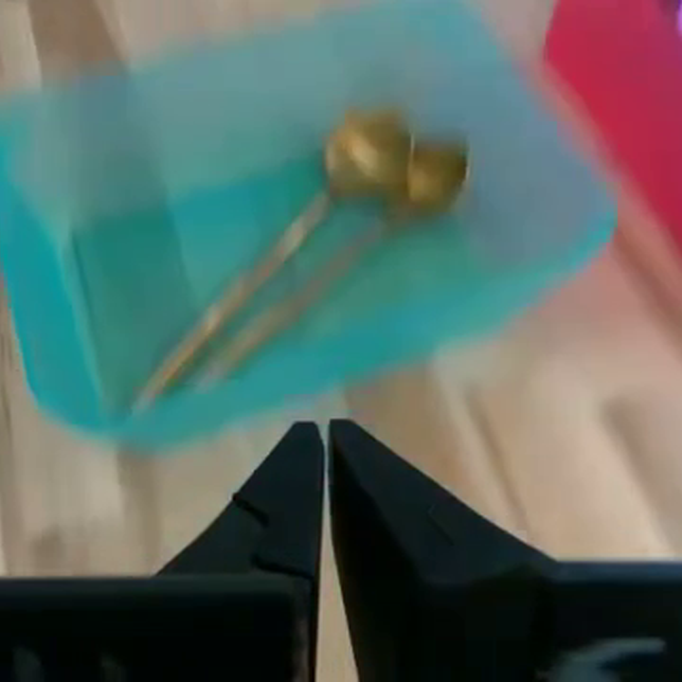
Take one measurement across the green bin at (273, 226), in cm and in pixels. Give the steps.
Physical span: about 18.5 cm
Edge pixels: (9, 295), (564, 130)
Apparent span = sqrt((564 - 9)^2 + (295 - 130)^2) = 579 px
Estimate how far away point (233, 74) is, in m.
0.23
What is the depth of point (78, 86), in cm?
21.4
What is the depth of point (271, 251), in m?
0.26
